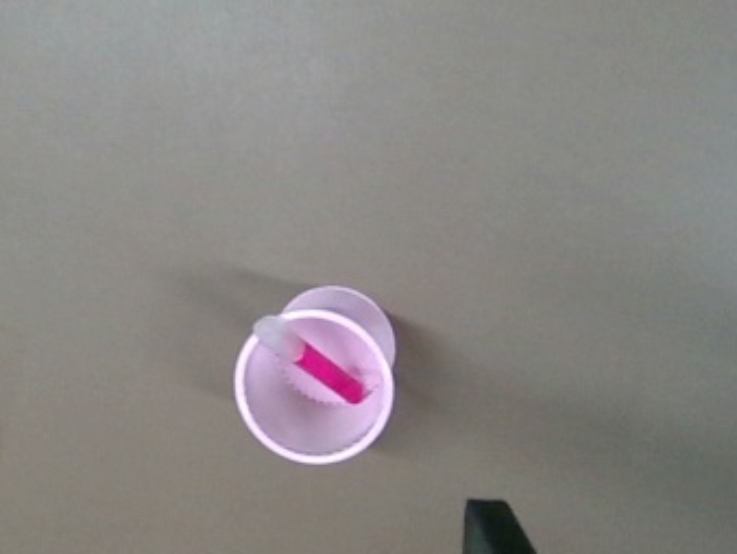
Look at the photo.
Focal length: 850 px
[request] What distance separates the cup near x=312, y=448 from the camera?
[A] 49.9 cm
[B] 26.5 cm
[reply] A
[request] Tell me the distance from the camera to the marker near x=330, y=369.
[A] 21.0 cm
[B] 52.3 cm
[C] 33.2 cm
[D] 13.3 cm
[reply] B
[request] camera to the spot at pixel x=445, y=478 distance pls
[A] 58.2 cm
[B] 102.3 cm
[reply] A
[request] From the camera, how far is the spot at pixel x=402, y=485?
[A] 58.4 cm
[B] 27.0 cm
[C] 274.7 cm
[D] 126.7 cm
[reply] A
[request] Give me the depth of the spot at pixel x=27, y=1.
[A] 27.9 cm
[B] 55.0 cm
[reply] B
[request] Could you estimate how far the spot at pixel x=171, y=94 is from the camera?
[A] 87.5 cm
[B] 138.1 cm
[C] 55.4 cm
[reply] C
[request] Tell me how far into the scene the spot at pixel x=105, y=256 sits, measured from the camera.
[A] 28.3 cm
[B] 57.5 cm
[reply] B
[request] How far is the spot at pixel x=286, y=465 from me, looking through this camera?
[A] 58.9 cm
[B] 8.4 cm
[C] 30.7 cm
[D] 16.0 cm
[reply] A
